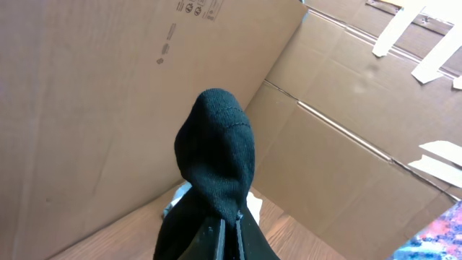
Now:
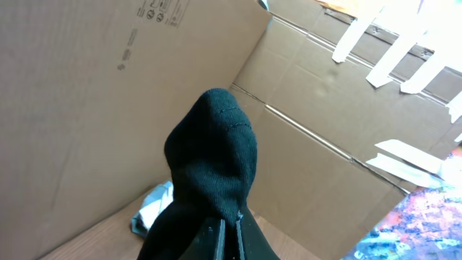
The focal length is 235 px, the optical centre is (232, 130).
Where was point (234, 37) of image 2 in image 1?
[268, 31]
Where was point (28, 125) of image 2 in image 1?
[77, 115]
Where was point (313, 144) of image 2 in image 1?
[349, 143]
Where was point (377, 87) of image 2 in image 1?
[424, 83]
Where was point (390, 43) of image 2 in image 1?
[443, 34]
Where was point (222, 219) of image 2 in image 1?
on the gripper
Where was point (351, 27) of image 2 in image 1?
[395, 18]
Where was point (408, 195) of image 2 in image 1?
[458, 202]
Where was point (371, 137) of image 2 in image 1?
[415, 137]
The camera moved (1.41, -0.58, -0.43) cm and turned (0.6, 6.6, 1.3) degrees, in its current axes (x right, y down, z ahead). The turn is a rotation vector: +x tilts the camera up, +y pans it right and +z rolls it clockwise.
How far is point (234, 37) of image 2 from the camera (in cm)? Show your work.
Match in image 1: (268, 31)
Lens distortion: small
Without the rotation = (268, 31) rotated by (-0.6, -6.6, -1.3) degrees = (238, 34)
Disparity in x = 238 − 234 = 4 px, too small to triangulate
Estimated depth ≈ 71.6 cm
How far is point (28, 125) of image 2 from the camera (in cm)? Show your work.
Match in image 1: (77, 115)
Lens distortion: small
Without the rotation = (77, 115) rotated by (-0.6, -6.6, -1.3) degrees = (35, 120)
Disparity in x = 35 − 28 = 7 px, too small to triangulate
Estimated depth ≈ 33.2 cm
